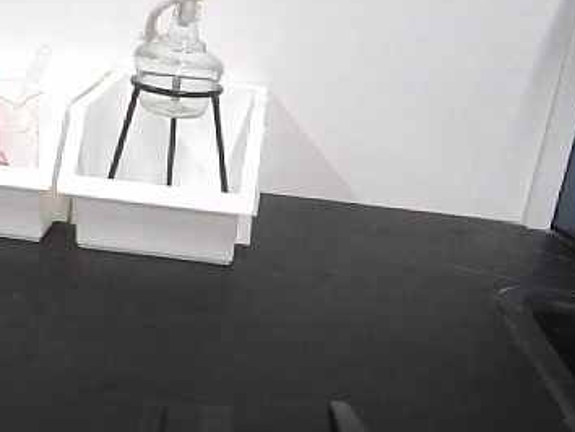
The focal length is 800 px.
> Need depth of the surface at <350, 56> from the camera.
84.1 cm
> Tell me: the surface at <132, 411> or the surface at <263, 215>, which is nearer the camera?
the surface at <132, 411>
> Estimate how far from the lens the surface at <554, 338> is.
64.7 cm
